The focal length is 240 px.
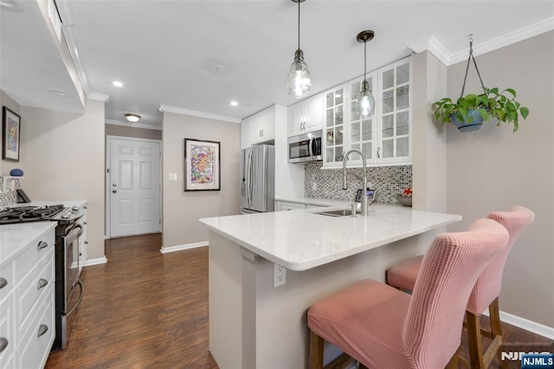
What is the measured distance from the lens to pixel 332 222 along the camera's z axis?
1502 mm

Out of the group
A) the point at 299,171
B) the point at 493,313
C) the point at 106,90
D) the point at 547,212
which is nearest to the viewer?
the point at 493,313

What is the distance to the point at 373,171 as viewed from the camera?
300cm

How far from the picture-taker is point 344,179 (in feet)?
5.95

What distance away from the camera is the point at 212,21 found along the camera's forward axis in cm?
181

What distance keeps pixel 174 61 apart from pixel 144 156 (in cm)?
330

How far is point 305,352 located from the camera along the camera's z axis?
121 centimetres

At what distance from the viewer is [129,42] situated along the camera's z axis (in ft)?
6.81

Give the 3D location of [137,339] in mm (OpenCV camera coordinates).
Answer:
(-1022, 1136, 1760)

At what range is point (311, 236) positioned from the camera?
1131 millimetres

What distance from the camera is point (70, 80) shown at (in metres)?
2.22

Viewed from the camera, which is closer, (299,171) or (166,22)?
(166,22)

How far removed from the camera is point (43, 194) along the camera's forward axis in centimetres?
303

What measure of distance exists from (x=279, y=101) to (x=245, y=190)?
5.02 ft

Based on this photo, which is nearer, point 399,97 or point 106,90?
point 399,97

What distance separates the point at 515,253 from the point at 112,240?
5.85 m

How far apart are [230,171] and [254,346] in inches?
148

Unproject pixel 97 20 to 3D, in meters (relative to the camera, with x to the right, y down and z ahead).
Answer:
(-1.34, -1.22, 1.79)

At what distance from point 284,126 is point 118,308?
120 inches

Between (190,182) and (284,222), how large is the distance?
3059mm

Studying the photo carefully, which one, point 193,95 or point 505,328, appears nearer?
point 505,328

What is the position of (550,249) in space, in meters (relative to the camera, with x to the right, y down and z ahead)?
(2.07, 0.49, 1.82)

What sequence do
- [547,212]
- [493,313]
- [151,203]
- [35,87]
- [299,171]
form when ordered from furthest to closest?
[151,203] → [299,171] → [35,87] → [547,212] → [493,313]
